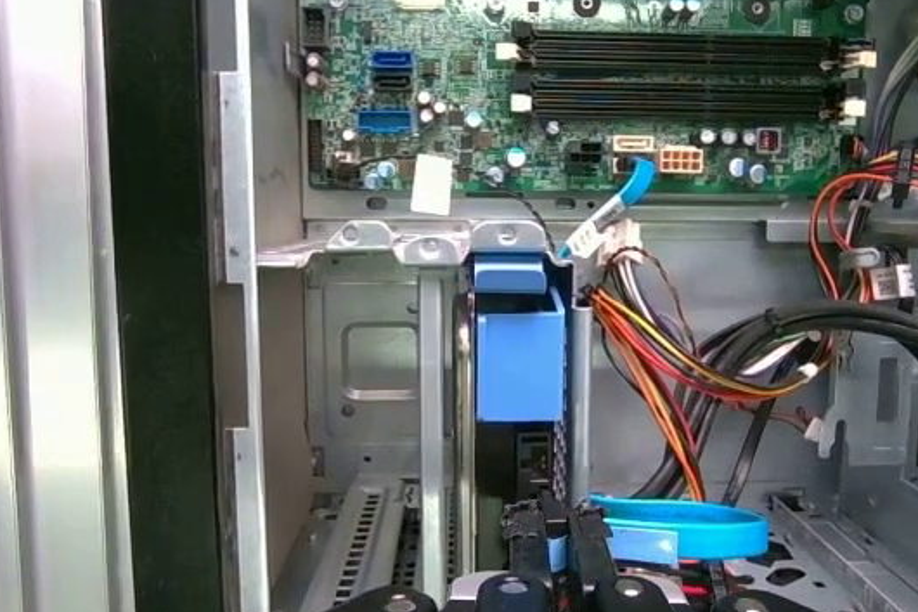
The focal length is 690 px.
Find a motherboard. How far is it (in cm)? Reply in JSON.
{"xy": [543, 21], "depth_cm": 29.9}
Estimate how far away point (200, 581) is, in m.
0.15
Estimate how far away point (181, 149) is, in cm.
14.1
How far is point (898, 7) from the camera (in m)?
0.32
